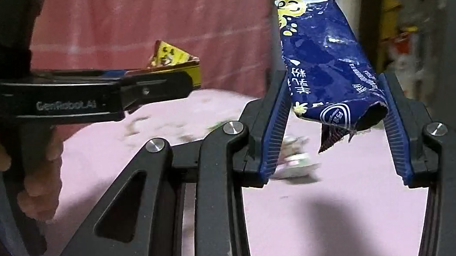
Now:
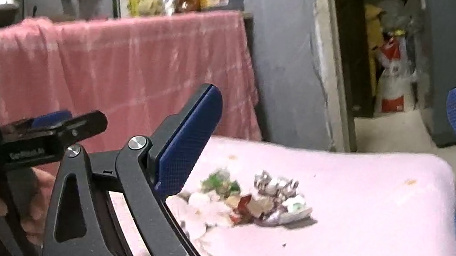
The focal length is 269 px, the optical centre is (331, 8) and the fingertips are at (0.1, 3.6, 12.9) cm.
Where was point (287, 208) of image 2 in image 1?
[293, 162]
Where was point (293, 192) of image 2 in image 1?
[301, 149]
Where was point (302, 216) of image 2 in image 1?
[305, 172]
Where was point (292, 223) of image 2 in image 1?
[295, 178]
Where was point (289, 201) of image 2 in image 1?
[295, 156]
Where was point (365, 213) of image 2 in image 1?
[370, 177]
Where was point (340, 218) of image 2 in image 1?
[344, 179]
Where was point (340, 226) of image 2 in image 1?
[345, 186]
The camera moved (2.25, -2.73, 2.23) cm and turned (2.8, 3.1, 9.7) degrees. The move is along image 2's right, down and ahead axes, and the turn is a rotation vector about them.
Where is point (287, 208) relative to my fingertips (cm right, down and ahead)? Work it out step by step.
Same point in image 1: (293, 162)
Lens distortion: too large to triangulate
Estimated depth ≈ 23.7 cm
Right of the camera ≈ -4.9 cm
Down from the camera ≈ 22.5 cm
Offset = (right, down, depth) - fingertips = (-4.9, 22.5, 23.7) - (0.1, 3.6, 12.9) = (-5.0, 18.9, 10.8) cm
Between the fingers? no
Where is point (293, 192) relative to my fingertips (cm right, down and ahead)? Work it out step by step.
Same point in image 1: (301, 149)
Lens distortion: too large to triangulate
Estimated depth ≈ 25.9 cm
Right of the camera ≈ -4.4 cm
Down from the camera ≈ 21.7 cm
Offset = (right, down, depth) - fingertips = (-4.4, 21.7, 25.9) - (0.1, 3.6, 12.9) = (-4.5, 18.1, 13.0) cm
Between the fingers? no
